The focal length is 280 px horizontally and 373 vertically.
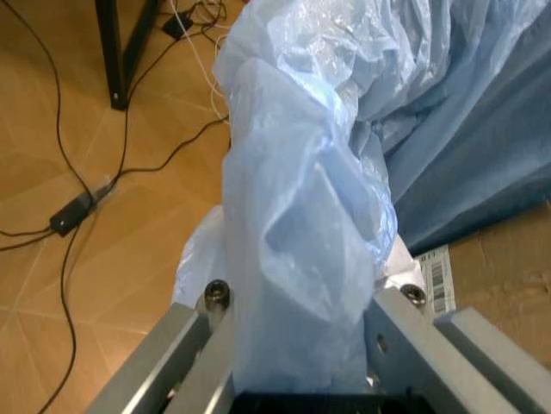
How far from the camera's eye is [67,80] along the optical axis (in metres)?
1.139

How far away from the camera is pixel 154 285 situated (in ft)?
2.960

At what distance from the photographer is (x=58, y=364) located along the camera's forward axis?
2.446ft

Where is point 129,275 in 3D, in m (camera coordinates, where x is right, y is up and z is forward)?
(-0.466, -0.157, 0.893)

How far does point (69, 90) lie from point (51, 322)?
28.46 inches

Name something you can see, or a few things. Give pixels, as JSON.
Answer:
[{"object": "crinkly light-blue bag", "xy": [301, 215]}]

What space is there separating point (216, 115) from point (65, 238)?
0.705m

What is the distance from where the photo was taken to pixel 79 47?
123.1cm

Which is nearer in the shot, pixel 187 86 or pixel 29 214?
pixel 29 214

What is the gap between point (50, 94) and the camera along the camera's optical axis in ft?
3.561

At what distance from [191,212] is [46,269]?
453 mm

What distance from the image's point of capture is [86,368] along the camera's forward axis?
760 millimetres

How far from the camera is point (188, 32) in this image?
1499 mm

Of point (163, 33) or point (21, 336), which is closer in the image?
point (21, 336)

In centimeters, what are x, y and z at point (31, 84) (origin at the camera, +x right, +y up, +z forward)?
(-95.1, 37.0, 108.1)

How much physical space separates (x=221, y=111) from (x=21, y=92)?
76.5cm

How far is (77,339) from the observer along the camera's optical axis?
78.0cm

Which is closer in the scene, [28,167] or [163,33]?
[28,167]
